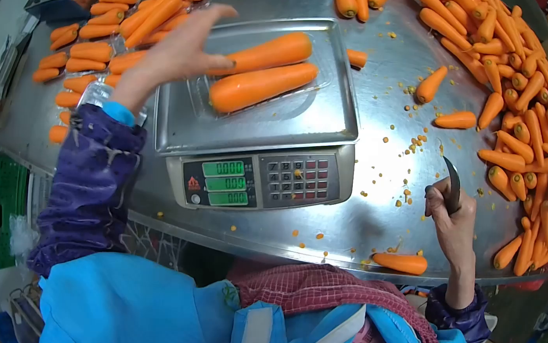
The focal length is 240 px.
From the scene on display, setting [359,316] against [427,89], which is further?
[427,89]

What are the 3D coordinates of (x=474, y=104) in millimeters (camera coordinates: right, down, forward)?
(565, -183, 483)

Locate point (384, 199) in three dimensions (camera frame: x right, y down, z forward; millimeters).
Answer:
(230, 58, 466)

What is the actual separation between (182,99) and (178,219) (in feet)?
0.851

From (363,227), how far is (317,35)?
385 mm

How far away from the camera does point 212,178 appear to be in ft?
1.382

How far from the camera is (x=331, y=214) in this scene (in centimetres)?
46.6

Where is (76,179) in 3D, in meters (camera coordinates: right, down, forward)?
(-0.186, 0.008, 0.172)

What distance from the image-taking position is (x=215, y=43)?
1.271 ft

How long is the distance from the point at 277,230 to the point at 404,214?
0.901ft

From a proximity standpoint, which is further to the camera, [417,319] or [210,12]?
[210,12]

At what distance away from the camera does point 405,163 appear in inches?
18.55

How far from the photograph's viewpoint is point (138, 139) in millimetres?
219

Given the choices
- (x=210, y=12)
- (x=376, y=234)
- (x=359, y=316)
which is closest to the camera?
(x=359, y=316)

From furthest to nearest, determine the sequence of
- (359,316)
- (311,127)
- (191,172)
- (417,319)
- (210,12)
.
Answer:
(191,172), (311,127), (210,12), (417,319), (359,316)

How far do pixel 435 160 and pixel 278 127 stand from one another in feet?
1.244

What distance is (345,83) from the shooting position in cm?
36.6

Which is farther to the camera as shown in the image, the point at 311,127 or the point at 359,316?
the point at 311,127

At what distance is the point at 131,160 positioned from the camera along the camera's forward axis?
0.215m

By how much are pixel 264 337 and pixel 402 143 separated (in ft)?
1.540

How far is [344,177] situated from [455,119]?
1.181 feet

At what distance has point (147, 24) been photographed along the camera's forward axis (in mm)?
430

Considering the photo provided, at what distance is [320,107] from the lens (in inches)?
14.58
